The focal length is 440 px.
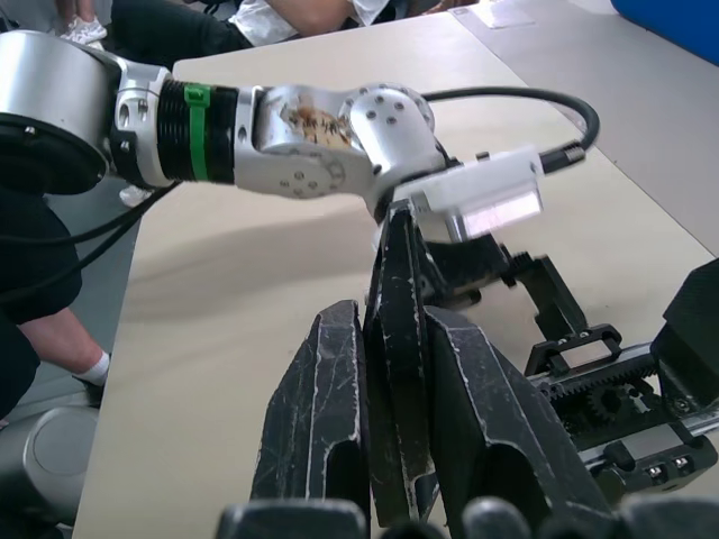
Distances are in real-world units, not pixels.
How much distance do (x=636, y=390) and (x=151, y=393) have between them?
0.253 metres

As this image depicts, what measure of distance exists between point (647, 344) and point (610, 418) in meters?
0.035

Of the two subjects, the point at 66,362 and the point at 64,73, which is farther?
the point at 66,362

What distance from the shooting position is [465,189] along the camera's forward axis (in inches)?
6.45

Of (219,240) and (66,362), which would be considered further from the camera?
(66,362)

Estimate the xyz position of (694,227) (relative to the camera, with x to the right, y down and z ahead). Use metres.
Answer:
(0.233, -0.027, 0.307)

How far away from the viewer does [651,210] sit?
0.323 m

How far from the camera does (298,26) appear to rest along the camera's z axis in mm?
1108

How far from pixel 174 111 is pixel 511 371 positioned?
226 millimetres

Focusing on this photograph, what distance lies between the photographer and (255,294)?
0.309 metres

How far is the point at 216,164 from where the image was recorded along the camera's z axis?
245 millimetres

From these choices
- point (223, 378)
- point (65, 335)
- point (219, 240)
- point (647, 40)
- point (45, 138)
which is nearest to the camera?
point (45, 138)

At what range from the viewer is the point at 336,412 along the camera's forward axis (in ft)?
0.197

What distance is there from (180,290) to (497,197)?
9.56 inches

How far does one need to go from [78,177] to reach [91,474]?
0.158m

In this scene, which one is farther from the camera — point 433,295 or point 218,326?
point 218,326

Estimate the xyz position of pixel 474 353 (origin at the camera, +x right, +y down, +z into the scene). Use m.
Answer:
(0.018, 0.014, 0.072)

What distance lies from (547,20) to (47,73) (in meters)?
0.598

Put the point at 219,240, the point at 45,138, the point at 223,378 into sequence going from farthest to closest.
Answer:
1. the point at 219,240
2. the point at 223,378
3. the point at 45,138

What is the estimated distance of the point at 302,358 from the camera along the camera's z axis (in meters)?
0.071

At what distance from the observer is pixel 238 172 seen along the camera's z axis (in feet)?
0.817

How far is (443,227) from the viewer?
0.553 ft

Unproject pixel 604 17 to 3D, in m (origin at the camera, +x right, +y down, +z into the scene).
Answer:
(0.316, -0.325, 0.572)
